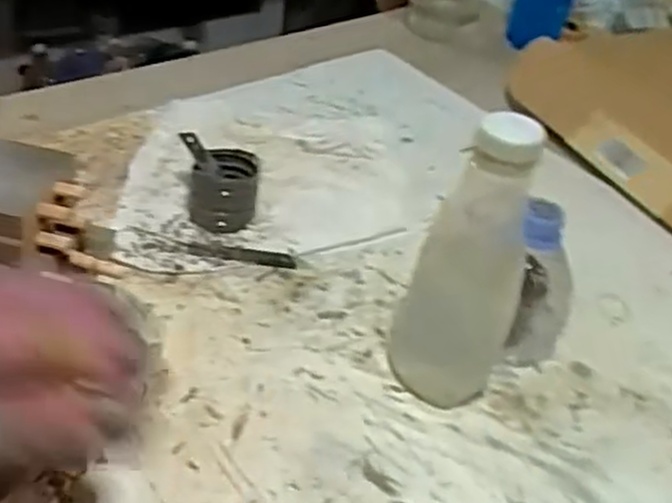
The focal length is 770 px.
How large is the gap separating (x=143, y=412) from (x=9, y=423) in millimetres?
362

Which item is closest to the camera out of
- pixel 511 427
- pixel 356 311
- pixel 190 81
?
pixel 511 427

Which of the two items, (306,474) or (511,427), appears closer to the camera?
(306,474)

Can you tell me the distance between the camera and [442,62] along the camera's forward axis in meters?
1.150

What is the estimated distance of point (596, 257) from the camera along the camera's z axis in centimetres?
77.1

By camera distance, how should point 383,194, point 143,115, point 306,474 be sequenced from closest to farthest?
point 306,474, point 383,194, point 143,115

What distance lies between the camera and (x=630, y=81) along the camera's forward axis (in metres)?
0.949

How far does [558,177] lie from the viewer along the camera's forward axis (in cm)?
86.1

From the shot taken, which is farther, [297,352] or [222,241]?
[222,241]

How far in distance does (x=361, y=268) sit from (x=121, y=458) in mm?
288

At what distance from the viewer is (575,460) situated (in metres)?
0.596

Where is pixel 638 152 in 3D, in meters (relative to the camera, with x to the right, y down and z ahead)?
(0.306, -0.104, 0.844)

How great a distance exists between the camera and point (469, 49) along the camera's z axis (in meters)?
1.141

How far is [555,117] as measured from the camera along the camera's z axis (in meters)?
0.903

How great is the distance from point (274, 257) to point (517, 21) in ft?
1.948

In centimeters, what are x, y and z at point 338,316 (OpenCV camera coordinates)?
(0.0, 5.4, 67.2)

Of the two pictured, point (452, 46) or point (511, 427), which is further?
point (452, 46)

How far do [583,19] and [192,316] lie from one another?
804 mm

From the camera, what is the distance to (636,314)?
72.7cm

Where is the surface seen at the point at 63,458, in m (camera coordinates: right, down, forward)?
(-0.075, 0.057, 0.208)

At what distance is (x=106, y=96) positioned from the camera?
94.1cm

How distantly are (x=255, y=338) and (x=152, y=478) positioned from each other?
0.153 m

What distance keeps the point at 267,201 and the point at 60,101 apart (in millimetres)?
356
